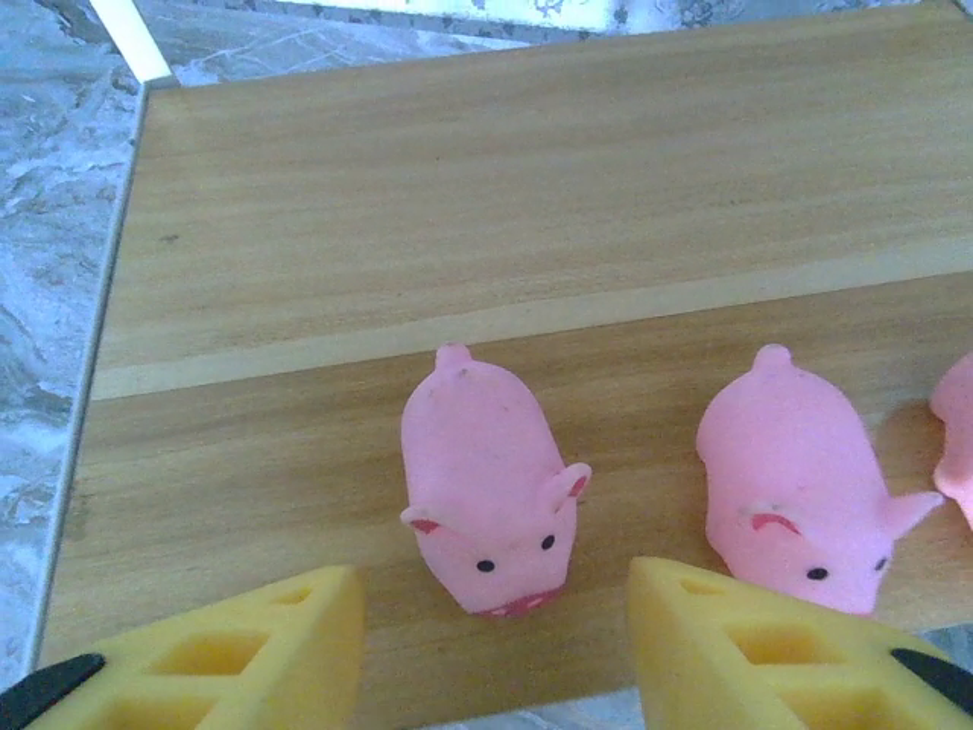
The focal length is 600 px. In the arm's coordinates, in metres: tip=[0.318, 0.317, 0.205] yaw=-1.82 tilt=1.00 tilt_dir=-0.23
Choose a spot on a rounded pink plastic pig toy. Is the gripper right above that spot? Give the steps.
Rounded pink plastic pig toy: at (487, 495)
Going straight down, the gripper lands at: (497, 601)
Error right in the picture ≈ -0.001 m
Error up in the picture ≈ 0.014 m
Picture right, in the arm's axes = (cos(yaw), sin(yaw)) = (cos(-1.82), sin(-1.82)) = (-0.247, -0.969)
Picture up, in the arm's axes = (-sin(yaw), cos(yaw)) = (0.969, -0.247)
Move = error right × picture right + error up × picture up = -0.001 × (-0.247, -0.969) + 0.014 × (0.969, -0.247) = (0.014, -0.002) m
Target = tip + move = (0.318, 0.317) + (0.014, -0.002) = (0.332, 0.315) m
Distance to move = √(0.014² + (-0.002)²) = 0.014 m
Lined up (within 0.02 m)? 0.014 < 0.02, so yes
